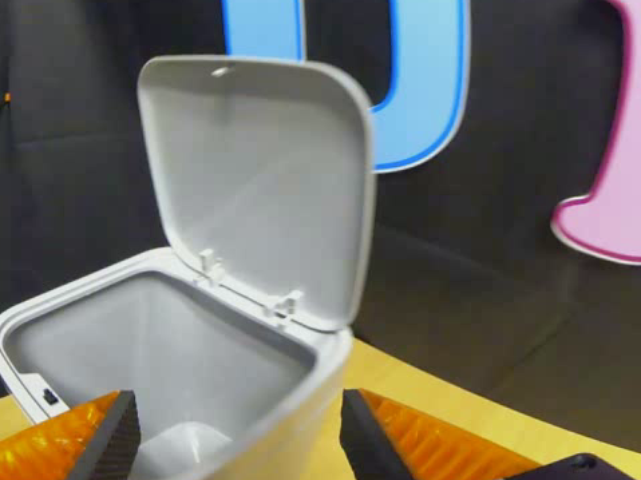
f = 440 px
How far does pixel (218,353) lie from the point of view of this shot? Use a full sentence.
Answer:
From the lens, pixel (218,353) is about 38.8 cm away.
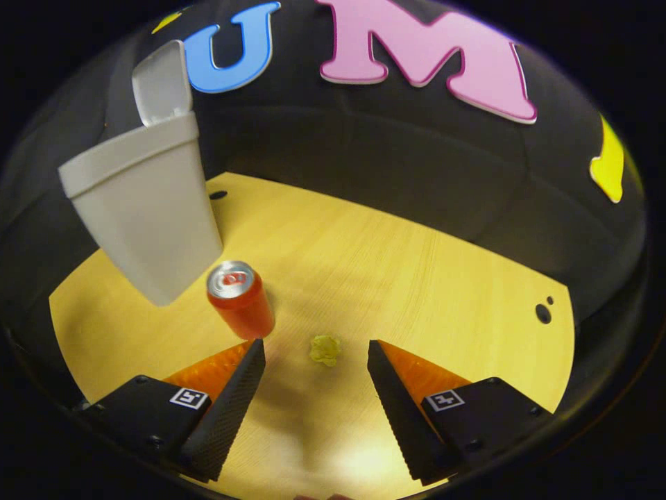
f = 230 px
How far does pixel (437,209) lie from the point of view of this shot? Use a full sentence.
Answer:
From the lens, pixel (437,209) is about 44.7 cm away.
